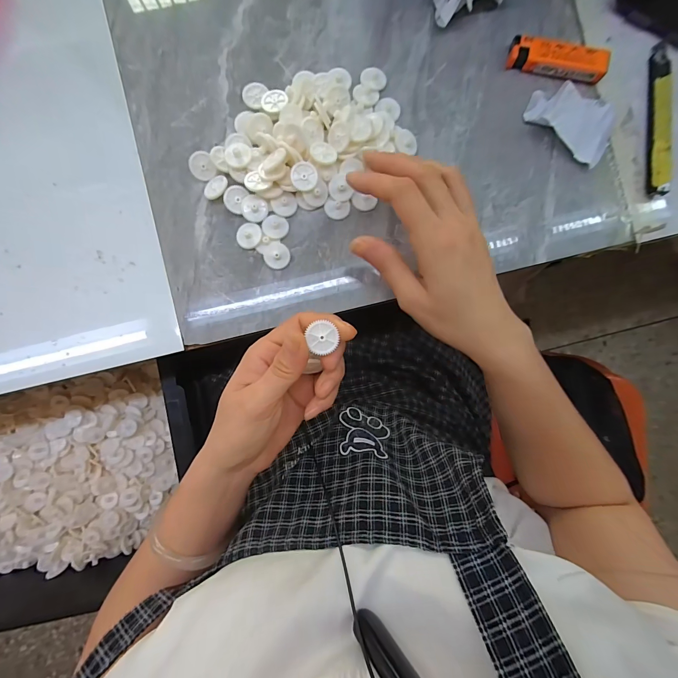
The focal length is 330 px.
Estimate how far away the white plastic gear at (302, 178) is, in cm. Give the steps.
Edge pixels: (303, 161), (303, 192)
Actual size across the view ≈ 2.5 cm
Size in pixels = 192 - 161 = 31 px
Depth = focal length × actual size / size in pixels = 330 × 2.5 / 31 = 26.6 cm
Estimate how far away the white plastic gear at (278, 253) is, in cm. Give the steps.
Edge pixels: (276, 241), (276, 270)
Actual size across the view ≈ 2.4 cm
Size in pixels = 270 - 241 = 29 px
Depth = focal length × actual size / size in pixels = 330 × 2.4 / 29 = 27.3 cm
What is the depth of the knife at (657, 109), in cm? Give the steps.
Edge pixels: (659, 42), (659, 195)
Actual size across the view ≈ 12.9 cm
Size in pixels = 195 - 42 = 153 px
Depth = focal length × actual size / size in pixels = 330 × 12.9 / 153 = 27.8 cm
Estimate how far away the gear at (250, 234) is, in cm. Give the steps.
Edge pixels: (249, 222), (249, 250)
Actual size across the view ≈ 2.3 cm
Size in pixels = 250 - 222 = 28 px
Depth = focal length × actual size / size in pixels = 330 × 2.3 / 28 = 27.1 cm
